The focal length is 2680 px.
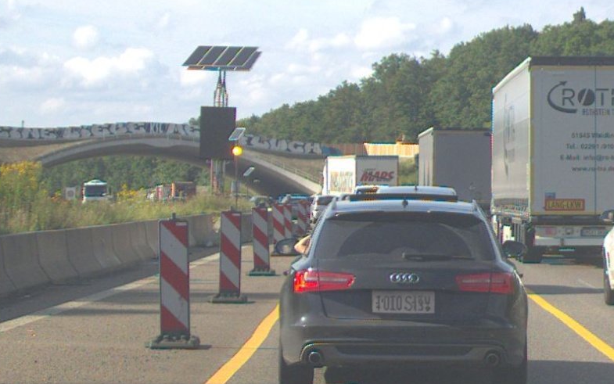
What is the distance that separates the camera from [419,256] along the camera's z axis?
62.2ft

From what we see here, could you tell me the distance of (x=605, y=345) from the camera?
2616 centimetres

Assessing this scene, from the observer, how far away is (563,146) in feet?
168

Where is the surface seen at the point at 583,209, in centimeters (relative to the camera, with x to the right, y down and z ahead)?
(533, 32, 5143)

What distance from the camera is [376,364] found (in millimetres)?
19013

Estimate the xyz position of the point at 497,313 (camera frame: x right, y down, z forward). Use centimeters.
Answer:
(135, 85, 1897)

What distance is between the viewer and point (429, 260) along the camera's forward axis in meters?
19.0

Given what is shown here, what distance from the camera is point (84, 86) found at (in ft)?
41.6

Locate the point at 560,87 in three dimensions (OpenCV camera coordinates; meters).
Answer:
(4.84, -1.99, 51.15)

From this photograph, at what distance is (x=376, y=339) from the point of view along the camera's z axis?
18801mm

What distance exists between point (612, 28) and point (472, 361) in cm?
3320

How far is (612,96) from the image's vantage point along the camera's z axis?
168 feet

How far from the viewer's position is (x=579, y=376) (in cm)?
2175
